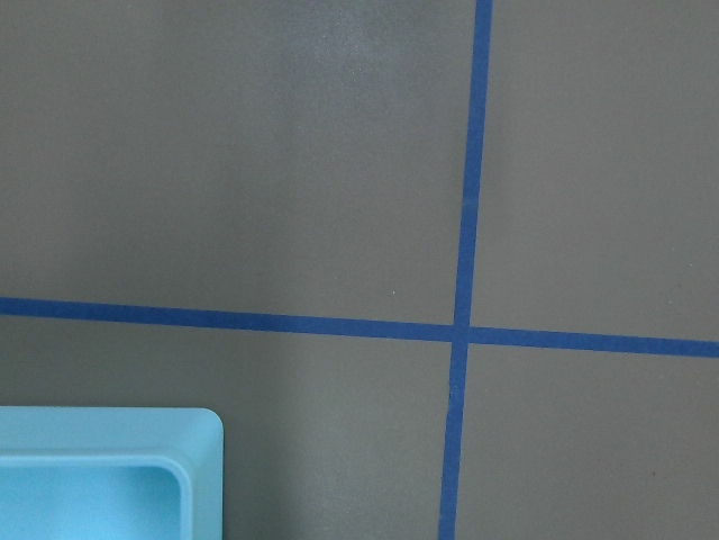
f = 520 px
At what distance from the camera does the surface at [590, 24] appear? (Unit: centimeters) I'd estimate 31.2 centimeters.
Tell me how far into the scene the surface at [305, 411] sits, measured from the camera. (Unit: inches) Looks like 12.1 inches.
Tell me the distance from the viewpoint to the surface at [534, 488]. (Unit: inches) I'd estimate 12.4 inches.
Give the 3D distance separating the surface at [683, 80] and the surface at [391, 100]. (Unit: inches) I'd say 7.1 inches.
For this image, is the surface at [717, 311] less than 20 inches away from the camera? yes
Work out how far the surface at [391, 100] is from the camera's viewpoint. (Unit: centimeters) Roughly 30.6 centimeters.
